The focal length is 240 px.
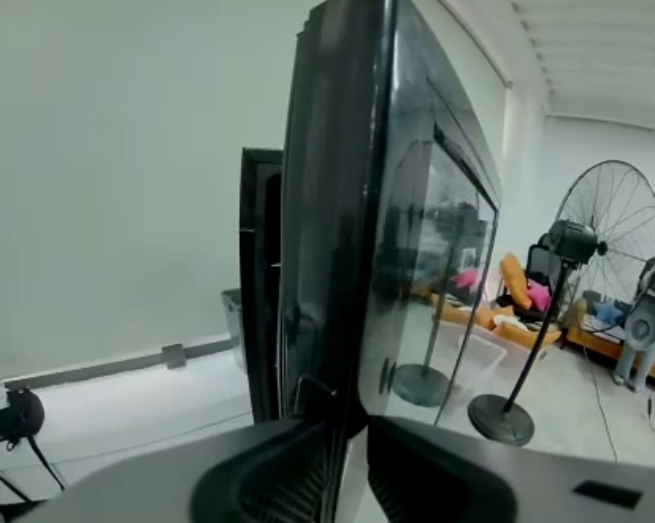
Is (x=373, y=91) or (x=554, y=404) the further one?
(x=554, y=404)

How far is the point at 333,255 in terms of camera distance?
0.089 metres

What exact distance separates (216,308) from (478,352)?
5.253 ft

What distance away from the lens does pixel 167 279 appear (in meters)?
0.707

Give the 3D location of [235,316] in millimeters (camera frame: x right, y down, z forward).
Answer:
(-296, 168, 726)

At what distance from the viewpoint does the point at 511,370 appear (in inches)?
49.30

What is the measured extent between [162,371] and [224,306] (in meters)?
0.351

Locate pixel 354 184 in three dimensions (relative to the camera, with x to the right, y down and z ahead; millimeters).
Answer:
(9, -27, 84)

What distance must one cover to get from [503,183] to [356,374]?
8.502ft

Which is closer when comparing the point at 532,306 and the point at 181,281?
the point at 181,281

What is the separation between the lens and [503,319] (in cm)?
150.1

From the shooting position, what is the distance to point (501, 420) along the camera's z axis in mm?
870

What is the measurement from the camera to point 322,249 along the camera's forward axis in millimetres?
92

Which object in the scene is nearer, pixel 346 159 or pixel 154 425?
pixel 346 159

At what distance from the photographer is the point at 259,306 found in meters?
0.330

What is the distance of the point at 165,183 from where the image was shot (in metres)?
0.647
